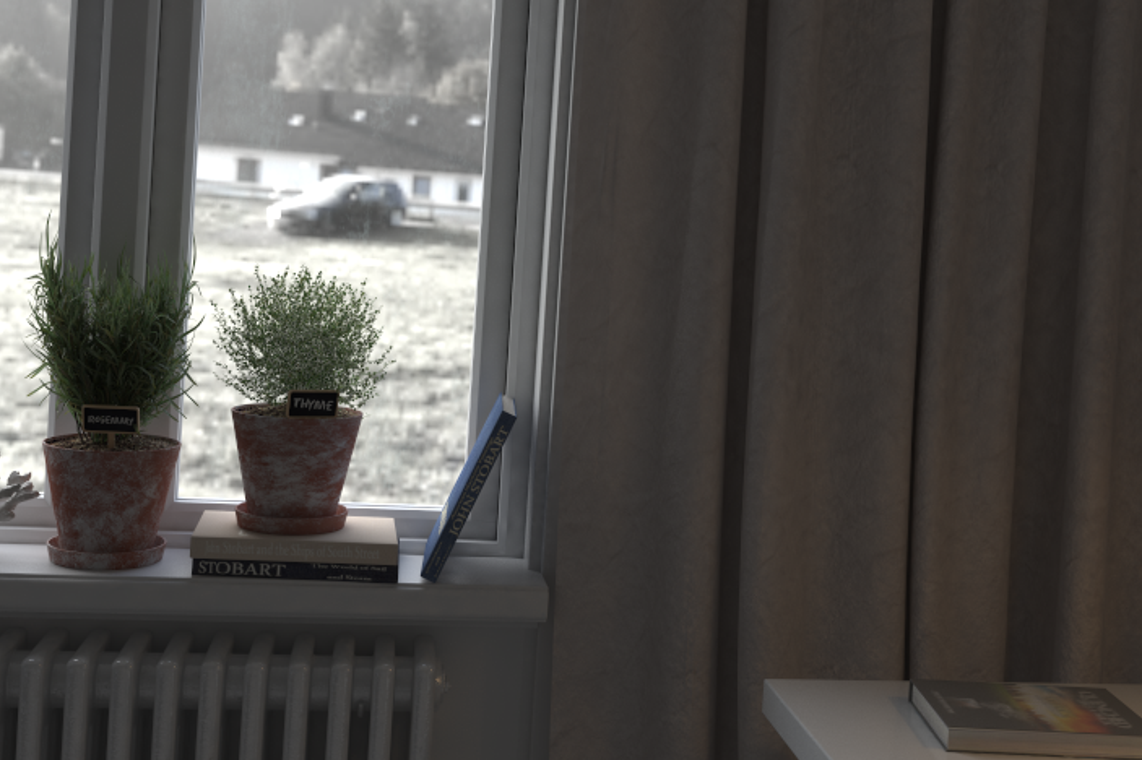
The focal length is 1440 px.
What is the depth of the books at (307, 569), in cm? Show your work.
Edge pixels: (192, 566), (397, 574)
Physical size ≈ 24.9 cm
Size in the image = √((397 - 192)² + (574 - 566)²) = 205 px
Distance = focal length × physical size / size in the image = 1440 × 24.9 / 205 = 174.9 cm
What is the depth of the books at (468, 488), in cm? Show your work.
Edge pixels: (511, 398), (423, 577)
Physical size ≈ 24.6 cm
Size in the image = √((511 - 423)² + (577 - 398)²) = 199 px
Distance = focal length × physical size / size in the image = 1440 × 24.6 / 199 = 178.0 cm
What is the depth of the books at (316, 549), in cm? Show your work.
Edge pixels: (192, 534), (398, 542)
Physical size ≈ 24.9 cm
Size in the image = √((398 - 192)² + (542 - 534)²) = 206 px
Distance = focal length × physical size / size in the image = 1440 × 24.9 / 206 = 174.1 cm
